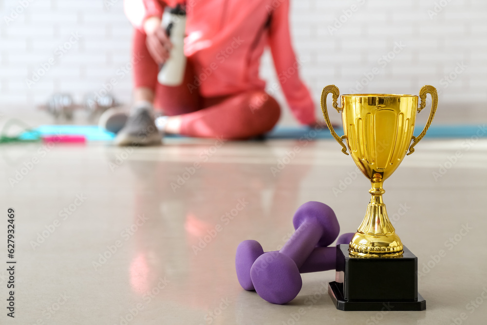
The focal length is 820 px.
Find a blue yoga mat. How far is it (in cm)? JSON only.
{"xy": [277, 132], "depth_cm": 271.4}
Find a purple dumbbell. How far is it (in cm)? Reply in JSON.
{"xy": [308, 266], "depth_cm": 113.4}
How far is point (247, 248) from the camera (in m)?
1.119
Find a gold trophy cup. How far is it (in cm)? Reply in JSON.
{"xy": [378, 155], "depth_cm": 106.9}
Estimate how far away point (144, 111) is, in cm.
230.9
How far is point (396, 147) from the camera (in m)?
1.067
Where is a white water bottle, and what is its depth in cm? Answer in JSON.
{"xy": [177, 49], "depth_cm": 236.3}
